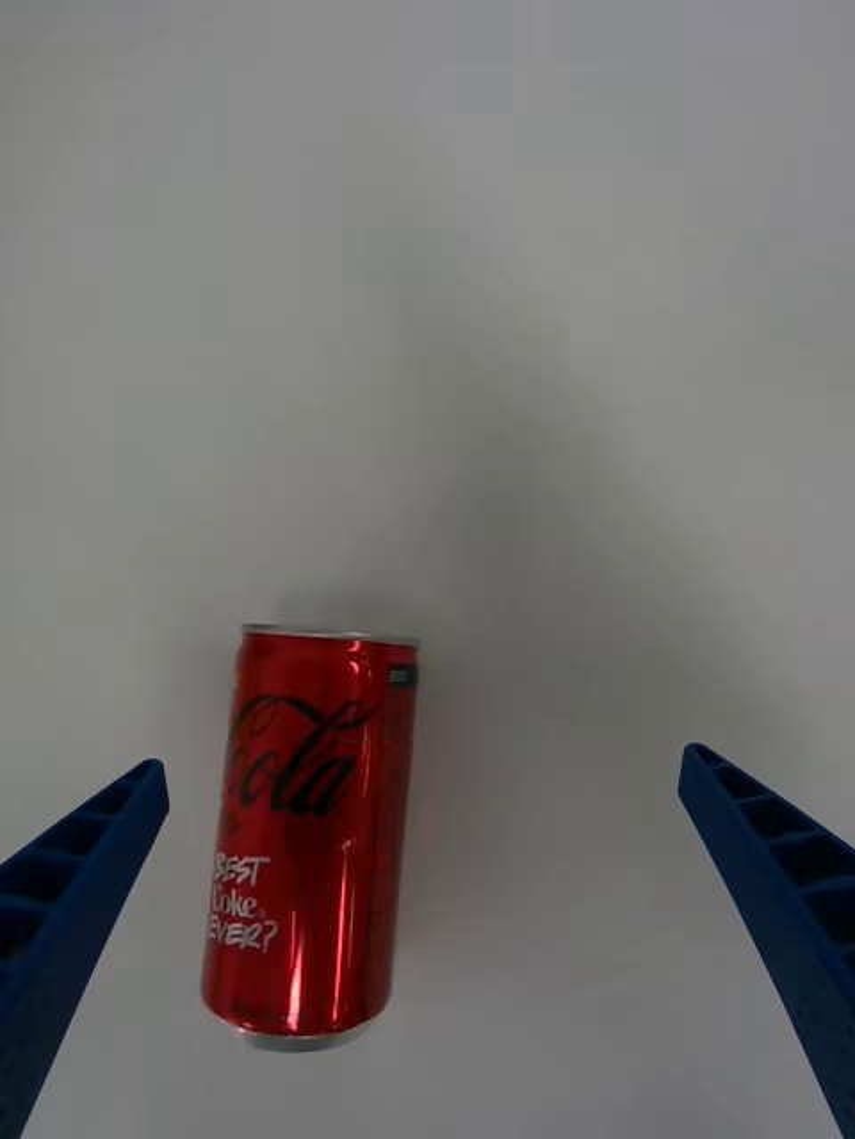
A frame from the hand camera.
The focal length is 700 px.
how big is the can lengthwise
I need it in centimetres. Return JSON.
Answer: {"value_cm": 10.5}
the can, width
I need it in centimetres. Return JSON.
Answer: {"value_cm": 5.1}
